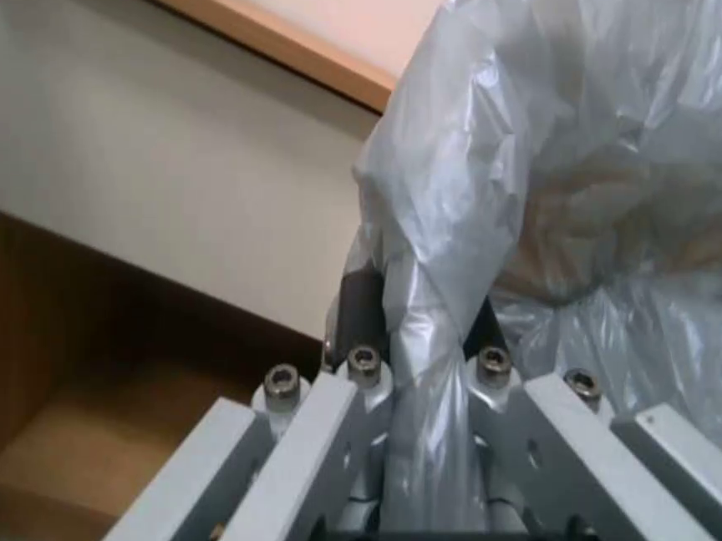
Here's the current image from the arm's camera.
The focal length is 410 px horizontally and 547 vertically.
The range from the camera to the point at (618,289) is 18.9 cm.
As for the point at (105,179) and the point at (336,73), the farther away is the point at (105,179).
Out of the point at (192,411) and the point at (189,98), the one further from the camera is the point at (192,411).
The point at (53,168) lies at roughly 29.6 cm from the camera.
The point at (343,125) lies at roughly 28.4 cm from the camera.
